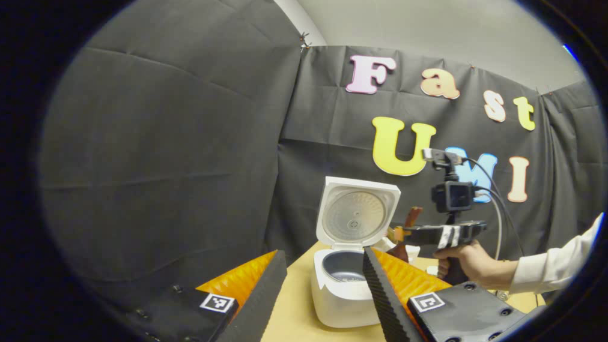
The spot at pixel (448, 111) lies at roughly 83.5 cm from the camera.
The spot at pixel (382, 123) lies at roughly 96.8 cm from the camera.
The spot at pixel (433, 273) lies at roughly 58.5 cm from the camera.
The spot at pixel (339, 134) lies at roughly 105.4 cm from the camera.
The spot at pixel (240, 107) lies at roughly 81.9 cm from the camera.
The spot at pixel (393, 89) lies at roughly 96.8 cm from the camera.
